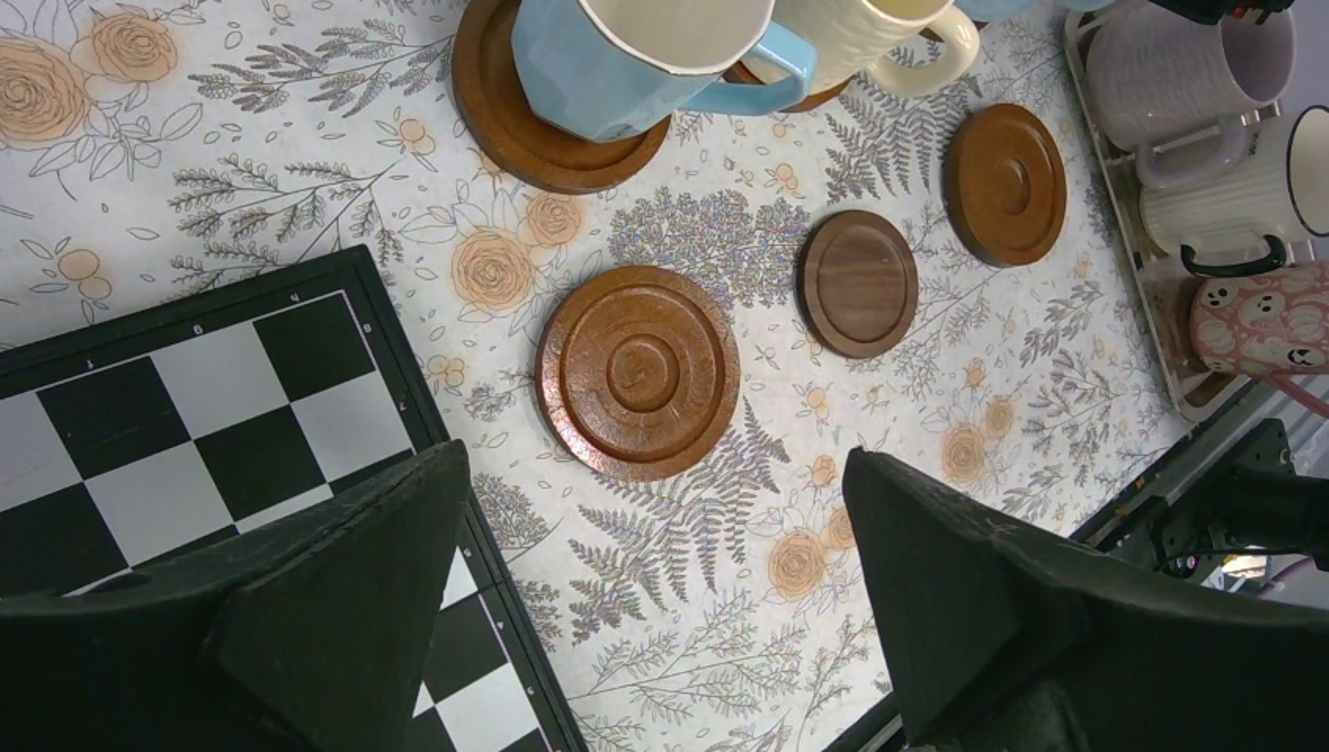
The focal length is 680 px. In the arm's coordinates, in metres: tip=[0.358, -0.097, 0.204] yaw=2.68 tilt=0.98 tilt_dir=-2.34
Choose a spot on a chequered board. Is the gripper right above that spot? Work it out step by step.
Chequered board: pixel (187, 431)
Going straight down, the gripper lands at: (499, 436)
Gap right in the picture ≈ -0.122 m
Gap up in the picture ≈ 0.004 m
Picture right, in the arm's axes = (cos(yaw), sin(yaw)) = (cos(2.68), sin(2.68)) = (-0.895, 0.445)
Picture up, in the arm's axes = (-sin(yaw), cos(yaw)) = (-0.445, -0.895)
Move = gap right * picture right + gap up * picture up = -0.122 * (-0.895, 0.445) + 0.004 * (-0.445, -0.895) = (0.107, -0.058) m
Target = tip + move = (0.358, -0.097) + (0.107, -0.058) = (0.465, -0.155) m
Length of the move = sqrt(0.107^2 + (-0.058)^2) = 0.122 m
Lined up (within 0.02 m)? 0.122 >= 0.02, so no
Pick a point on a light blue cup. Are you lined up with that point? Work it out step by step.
Light blue cup: pixel (624, 61)
Going straight down, the gripper lands at: (499, 436)
Gap right in the picture ≈ 0.018 m
Gap up in the picture ≈ 0.131 m
Picture right, in the arm's axes = (cos(yaw), sin(yaw)) = (cos(2.68), sin(2.68)) = (-0.895, 0.445)
Picture up, in the arm's axes = (-sin(yaw), cos(yaw)) = (-0.445, -0.895)
Move = gap right * picture right + gap up * picture up = 0.018 * (-0.895, 0.445) + 0.131 * (-0.445, -0.895) = (-0.074, -0.109) m
Target = tip + move = (0.358, -0.097) + (-0.074, -0.109) = (0.284, -0.206) m
Length of the move = sqrt((-0.074)^2 + (-0.109)^2) = 0.132 m
Lined up (within 0.02 m)? 0.132 >= 0.02, so no
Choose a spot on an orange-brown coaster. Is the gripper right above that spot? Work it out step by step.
Orange-brown coaster: pixel (1003, 180)
Going straight down, the gripper lands at: (499, 436)
Gap right in the picture ≈ 0.334 m
Gap up in the picture ≈ 0.169 m
Picture right, in the arm's axes = (cos(yaw), sin(yaw)) = (cos(2.68), sin(2.68)) = (-0.895, 0.445)
Picture up, in the arm's axes = (-sin(yaw), cos(yaw)) = (-0.445, -0.895)
Move = gap right * picture right + gap up * picture up = 0.334 * (-0.895, 0.445) + 0.169 * (-0.445, -0.895) = (-0.374, -0.003) m
Target = tip + move = (0.358, -0.097) + (-0.374, -0.003) = (-0.016, -0.100) m
Length of the move = sqrt((-0.374)^2 + (-0.003)^2) = 0.374 m
Lined up (within 0.02 m)? 0.374 >= 0.02, so no
